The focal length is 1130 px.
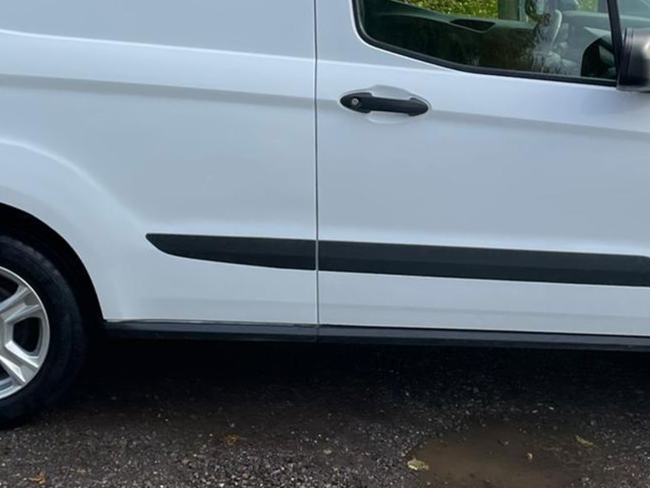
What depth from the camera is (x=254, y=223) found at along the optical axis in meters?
3.86

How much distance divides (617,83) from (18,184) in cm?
201

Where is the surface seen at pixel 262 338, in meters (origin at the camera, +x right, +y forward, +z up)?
(-0.21, 3.98, -0.32)

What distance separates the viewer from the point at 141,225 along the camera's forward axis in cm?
387

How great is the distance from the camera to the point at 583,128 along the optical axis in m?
3.68

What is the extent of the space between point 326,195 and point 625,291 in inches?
41.7

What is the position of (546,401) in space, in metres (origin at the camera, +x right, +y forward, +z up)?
(0.82, 4.25, -0.57)

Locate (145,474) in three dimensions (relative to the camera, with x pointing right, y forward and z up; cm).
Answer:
(-56, 375, -72)

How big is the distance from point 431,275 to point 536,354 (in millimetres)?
1044

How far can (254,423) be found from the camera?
13.4 ft

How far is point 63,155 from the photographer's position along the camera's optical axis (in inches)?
150

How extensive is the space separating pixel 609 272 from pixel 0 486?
6.78ft

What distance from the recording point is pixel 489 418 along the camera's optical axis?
4.11 meters

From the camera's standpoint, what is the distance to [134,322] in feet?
13.1

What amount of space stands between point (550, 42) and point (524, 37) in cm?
9

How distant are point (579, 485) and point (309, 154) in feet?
4.46

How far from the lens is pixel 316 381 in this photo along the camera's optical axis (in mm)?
4420

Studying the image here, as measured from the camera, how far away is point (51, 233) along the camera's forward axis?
3.95m
